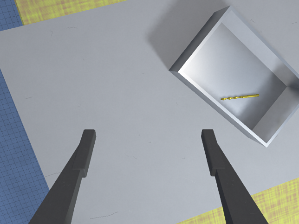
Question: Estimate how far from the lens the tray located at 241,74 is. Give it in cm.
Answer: 32.0 centimetres

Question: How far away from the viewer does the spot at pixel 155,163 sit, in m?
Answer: 0.327 metres

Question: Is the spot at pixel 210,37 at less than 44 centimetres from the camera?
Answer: yes

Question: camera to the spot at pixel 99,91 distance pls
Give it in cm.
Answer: 29.7 centimetres

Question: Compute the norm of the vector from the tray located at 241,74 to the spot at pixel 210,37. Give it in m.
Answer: 0.063 metres

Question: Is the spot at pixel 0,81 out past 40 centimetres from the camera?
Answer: yes

